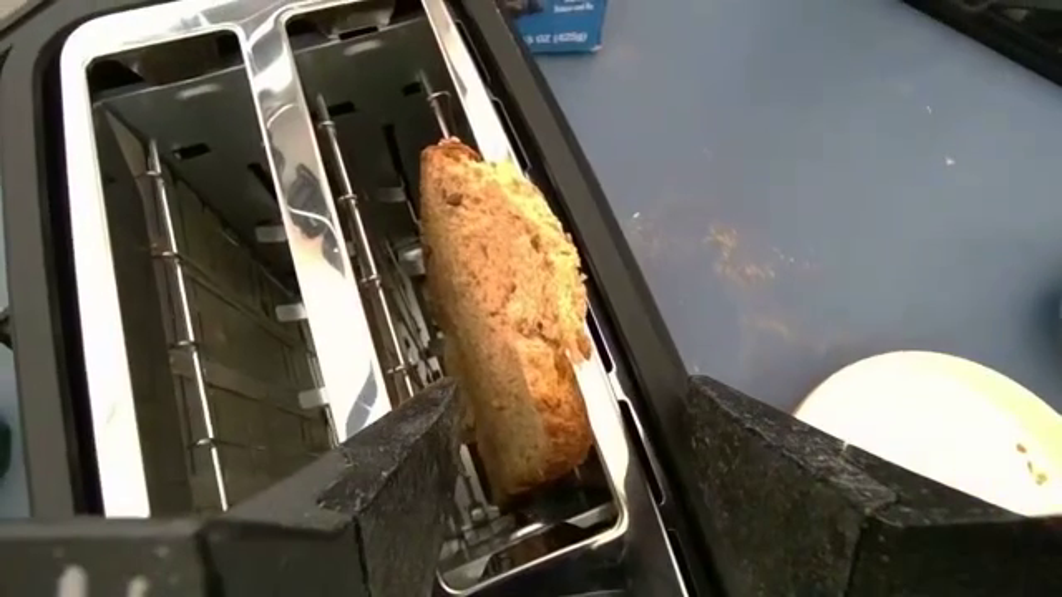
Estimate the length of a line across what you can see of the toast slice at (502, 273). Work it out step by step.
Actual size ~ 7.6 cm
Endpoints: (469, 146), (556, 478)
Apparent size = sqrt((556 - 469)**2 + (478 - 146)**2) = 343 px
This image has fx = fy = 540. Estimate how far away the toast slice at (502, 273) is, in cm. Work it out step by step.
Distance = focal length * actual size / apparent size = 540 * 7.6 / 343 = 12.0 cm
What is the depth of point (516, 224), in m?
0.114
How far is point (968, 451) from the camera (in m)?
0.289
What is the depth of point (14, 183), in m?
0.116
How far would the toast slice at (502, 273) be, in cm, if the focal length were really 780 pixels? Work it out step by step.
Distance = focal length * actual size / apparent size = 780 * 7.6 / 343 = 17.3 cm
